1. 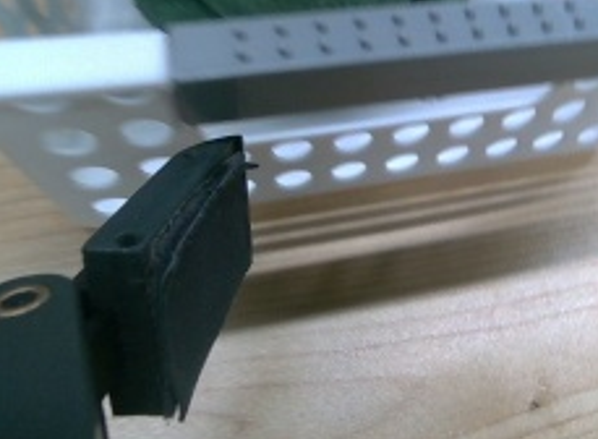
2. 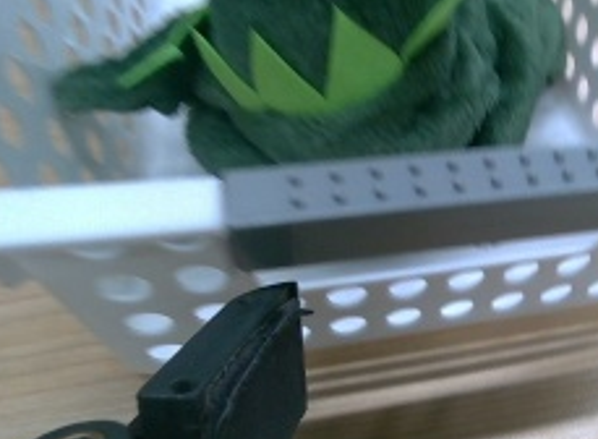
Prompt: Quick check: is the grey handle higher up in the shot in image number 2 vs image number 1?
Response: no

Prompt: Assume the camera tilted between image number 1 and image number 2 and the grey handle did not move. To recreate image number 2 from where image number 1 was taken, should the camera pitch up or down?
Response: up

